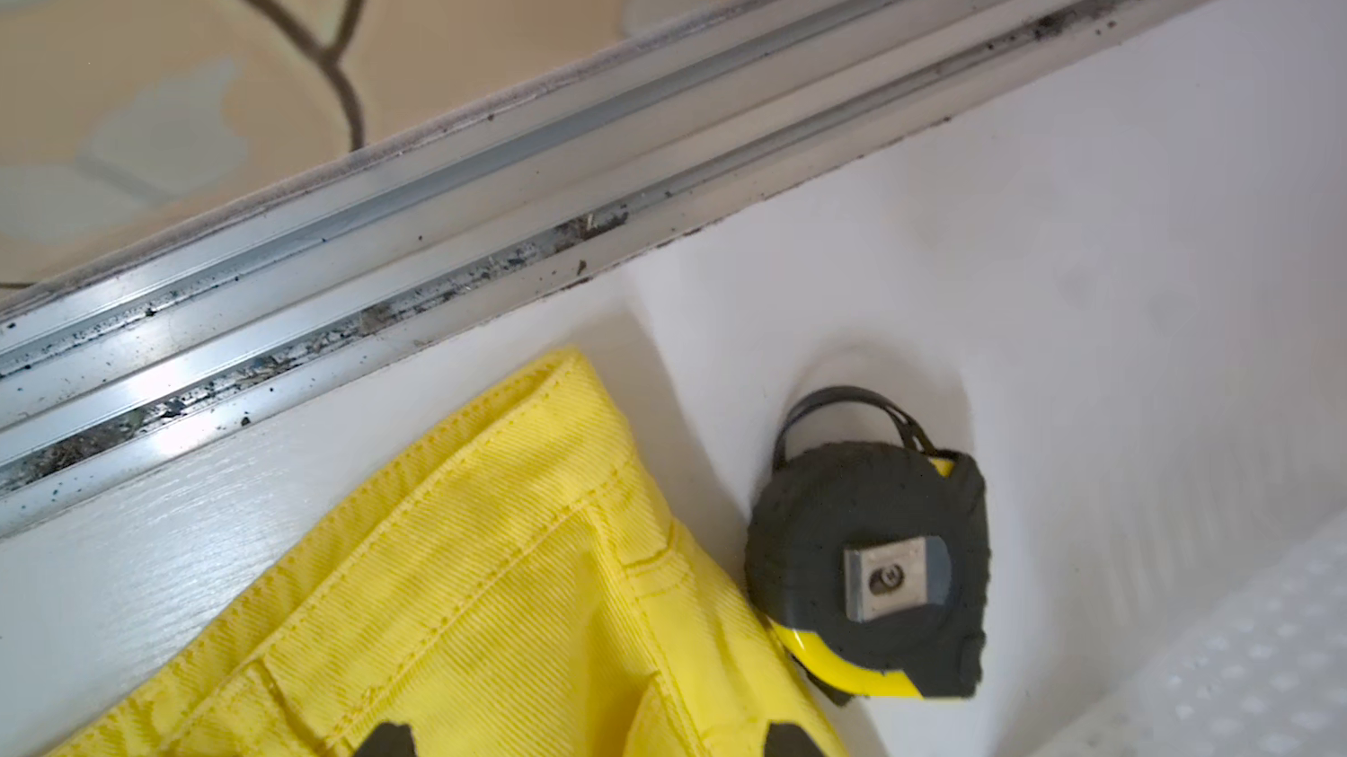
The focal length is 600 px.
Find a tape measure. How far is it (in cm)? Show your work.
Pixel: (871, 516)
Edges: (747, 538), (989, 554)
Size in the image = √((989 - 747)² + (554 - 538)²) = 243 px
Actual size ≈ 6.9 cm
Distance from the camera = focal length × actual size / size in the image = 600 × 6.9 / 243 = 17.0 cm
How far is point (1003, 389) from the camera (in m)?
0.206
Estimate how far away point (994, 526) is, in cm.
20.8
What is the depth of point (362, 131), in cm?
21.1
